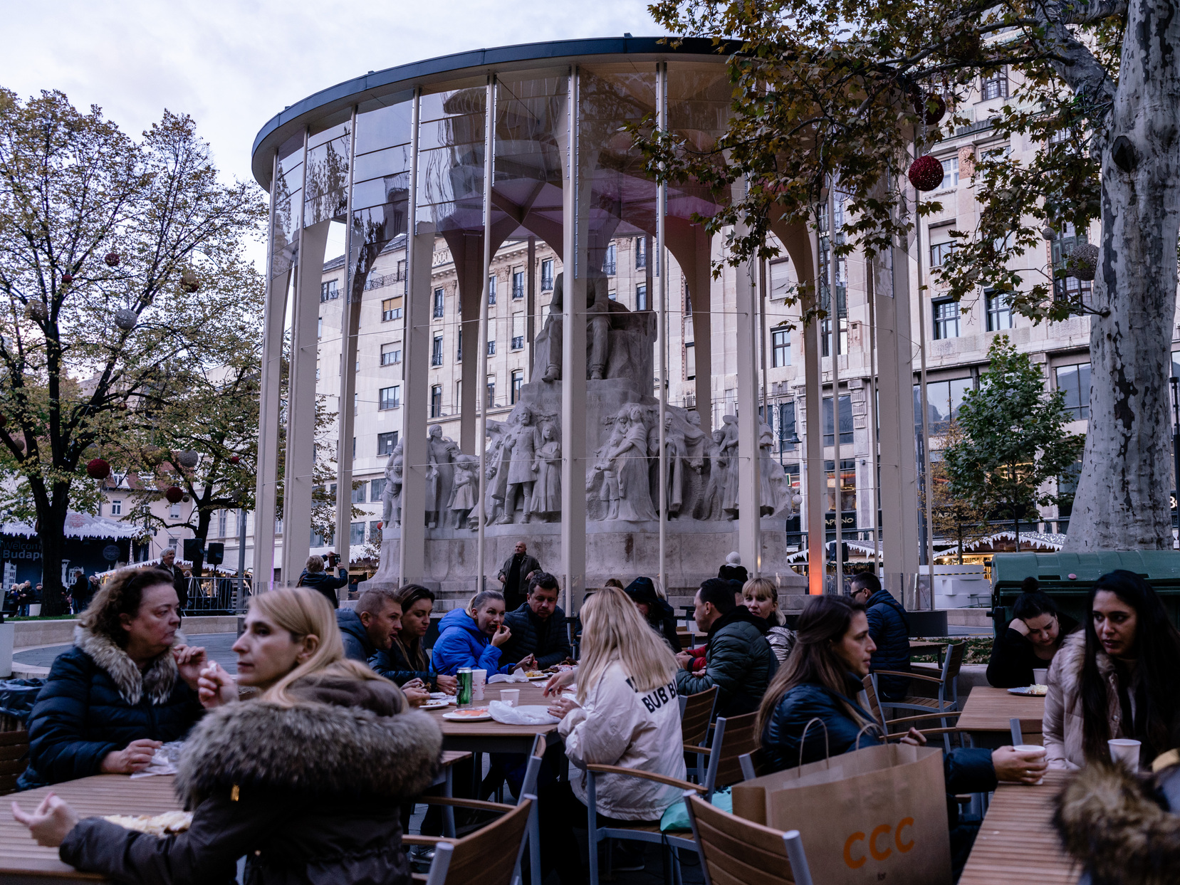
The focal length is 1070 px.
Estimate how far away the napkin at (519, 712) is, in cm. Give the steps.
Opposite edges: (489, 711), (558, 718)
Physical span ≈ 33.8 cm
Apparent span = √((558 − 489)² + (718 − 711)²) = 69 px
Depth = focal length × physical span ÷ apparent span = 1070 × 33.8 ÷ 69 = 524.1 cm
